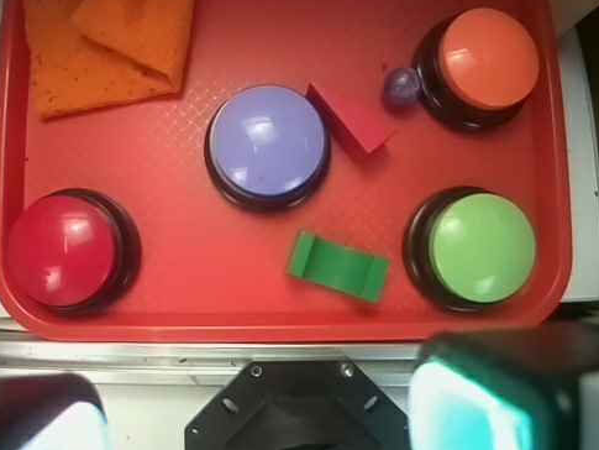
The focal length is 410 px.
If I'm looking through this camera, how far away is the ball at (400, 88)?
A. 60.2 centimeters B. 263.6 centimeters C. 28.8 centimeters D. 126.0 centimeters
C.
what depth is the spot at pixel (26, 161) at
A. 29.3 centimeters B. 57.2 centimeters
A.
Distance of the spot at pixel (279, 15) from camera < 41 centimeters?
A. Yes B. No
A.
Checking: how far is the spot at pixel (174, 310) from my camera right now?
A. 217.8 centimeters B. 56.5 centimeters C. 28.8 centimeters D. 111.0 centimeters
C.
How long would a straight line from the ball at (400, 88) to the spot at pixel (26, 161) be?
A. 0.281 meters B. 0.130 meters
A.
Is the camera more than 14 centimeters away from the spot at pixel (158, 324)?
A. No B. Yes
B.
